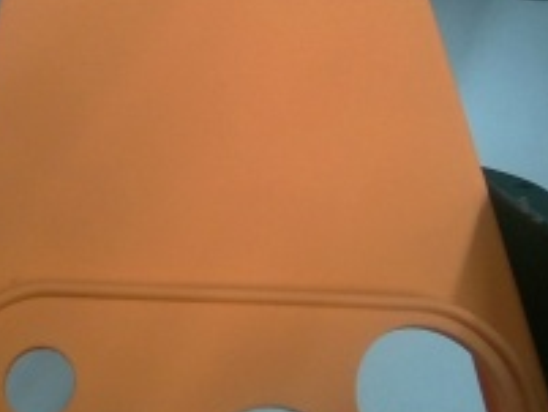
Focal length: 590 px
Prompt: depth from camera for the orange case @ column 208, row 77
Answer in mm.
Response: That's 84 millimeters.

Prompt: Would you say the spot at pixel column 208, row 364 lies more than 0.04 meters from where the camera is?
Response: Yes

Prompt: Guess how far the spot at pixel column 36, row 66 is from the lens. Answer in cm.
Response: It's roughly 7.8 centimeters from the lens.

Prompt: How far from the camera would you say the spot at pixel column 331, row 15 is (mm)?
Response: The depth is 94 millimeters.

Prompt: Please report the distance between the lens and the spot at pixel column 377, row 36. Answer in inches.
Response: The camera is 3.7 inches from the spot at pixel column 377, row 36.

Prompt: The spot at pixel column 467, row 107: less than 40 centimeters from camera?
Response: Yes

